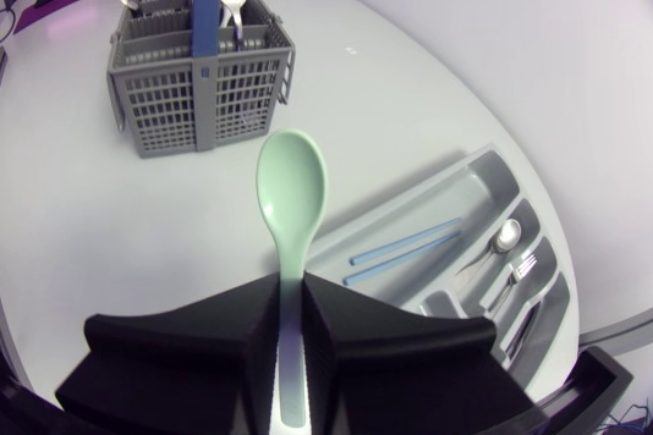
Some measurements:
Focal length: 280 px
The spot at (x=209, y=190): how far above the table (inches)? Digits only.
0.0
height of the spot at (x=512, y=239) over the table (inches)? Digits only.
0.8
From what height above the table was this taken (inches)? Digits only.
9.4
